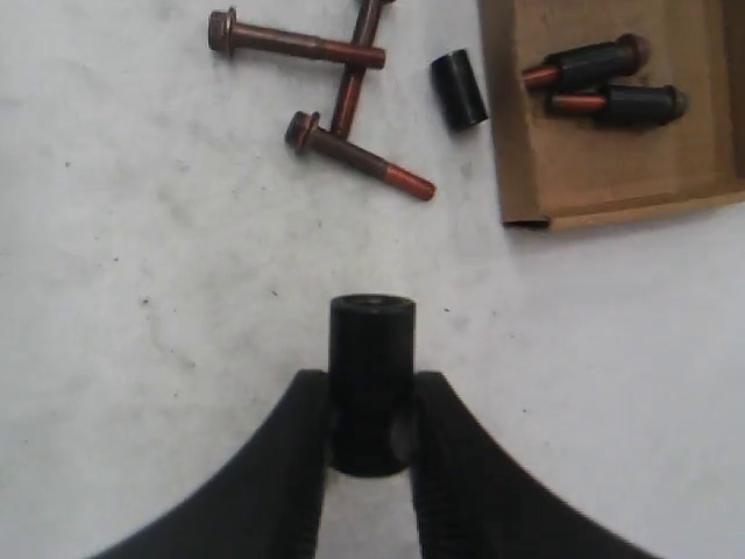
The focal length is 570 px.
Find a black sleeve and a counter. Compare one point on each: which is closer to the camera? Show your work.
Black sleeve: pixel (370, 338), depth ≈ 10.9 cm
Counter: pixel (153, 292), depth ≈ 24.4 cm
Compare the depths: 10.9 < 24.4
Answer: black sleeve
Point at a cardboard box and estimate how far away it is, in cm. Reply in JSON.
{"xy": [605, 163], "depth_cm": 29.7}
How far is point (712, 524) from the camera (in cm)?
32.5
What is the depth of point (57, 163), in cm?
23.2
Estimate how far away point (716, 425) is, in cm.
32.4
